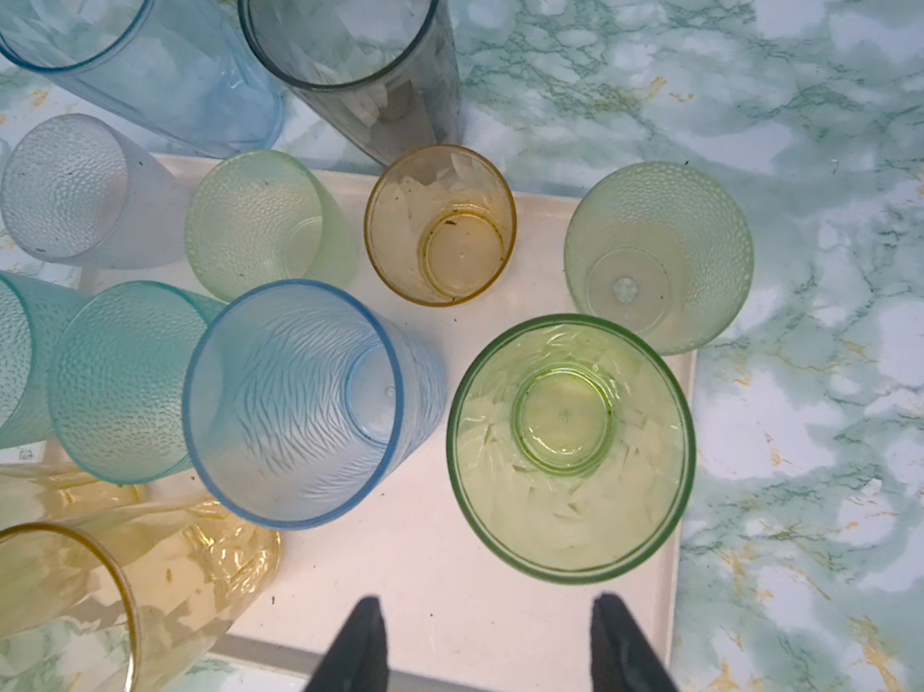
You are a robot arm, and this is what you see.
In the wrist-mounted camera's picture, how far above or below the tool's aim does the tray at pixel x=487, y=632 appear? Give it in centimetres. Use signs: + is down.
21.3

